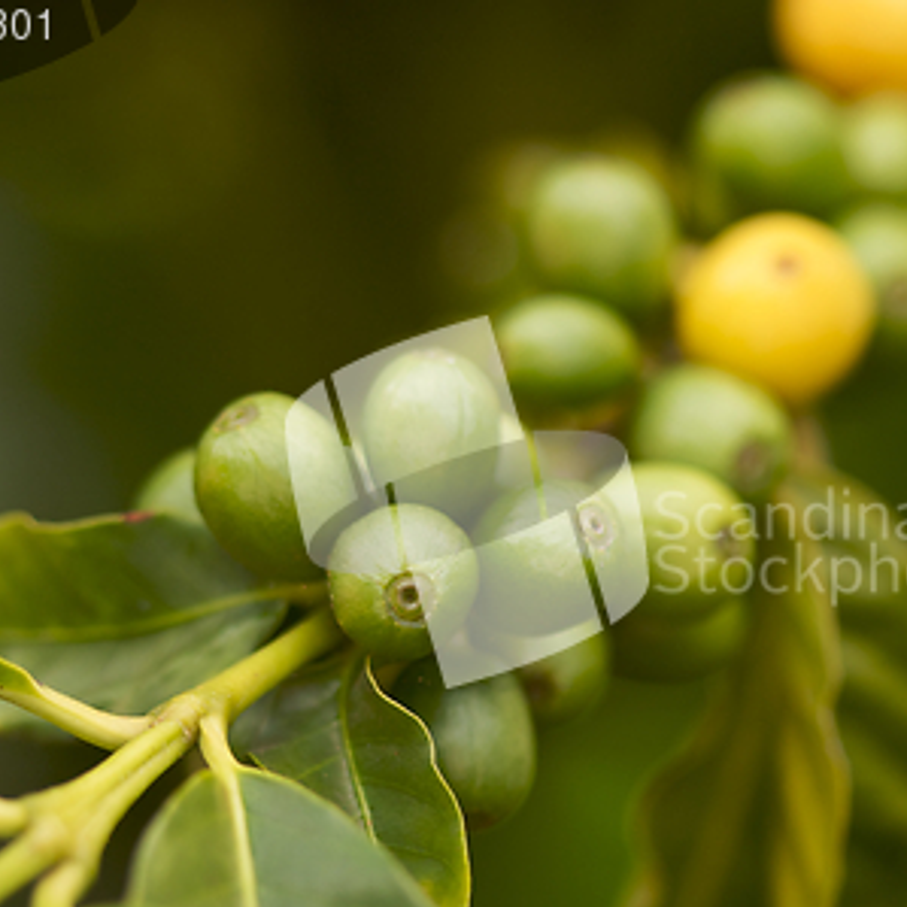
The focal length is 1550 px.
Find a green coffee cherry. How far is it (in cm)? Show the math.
Position in the image: (265, 480)
Edges: (265, 574), (271, 392)
Size in pixels = √((271 - 265)² + (574 - 392)²) = 182 px
Physical size ≈ 1.1 cm
Distance = focal length · physical size / size in pixels = 1550 · 1.1 / 182 = 9.4 cm
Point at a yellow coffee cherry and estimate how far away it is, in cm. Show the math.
Position in the image: (778, 304)
Edges: (684, 280), (869, 332)
Size in pixels = √((869 - 684)² + (332 - 280)²) = 192 px
Physical size ≈ 1.5 cm
Distance = focal length · physical size / size in pixels = 1550 · 1.5 / 192 = 12.1 cm
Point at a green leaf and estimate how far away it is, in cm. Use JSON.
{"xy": [896, 726], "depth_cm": 13.0}
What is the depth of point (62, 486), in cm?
15.5
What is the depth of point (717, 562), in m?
0.104
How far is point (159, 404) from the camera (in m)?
0.161
